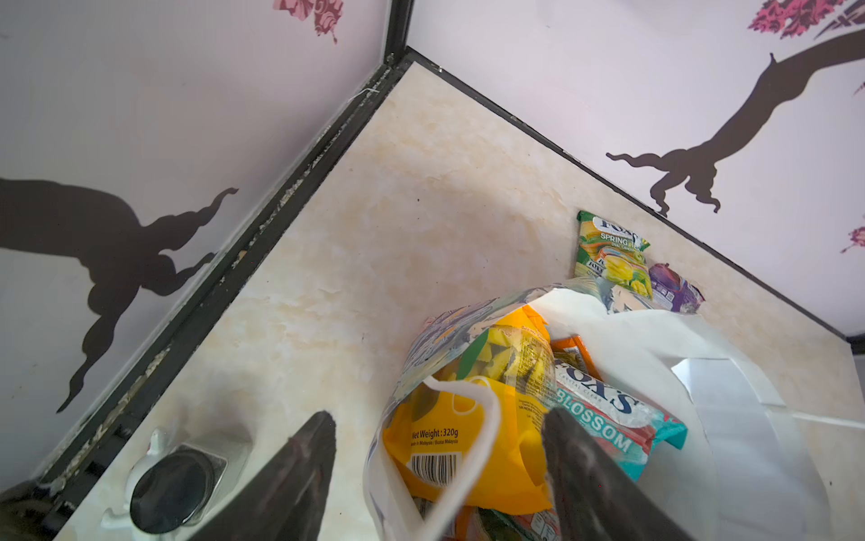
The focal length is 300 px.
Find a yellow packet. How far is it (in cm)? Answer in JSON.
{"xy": [430, 433], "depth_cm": 21.9}
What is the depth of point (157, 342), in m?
0.348
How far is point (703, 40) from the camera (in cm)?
43.0
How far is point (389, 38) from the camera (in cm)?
55.6
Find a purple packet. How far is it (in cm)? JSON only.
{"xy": [677, 295], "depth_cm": 50.5}
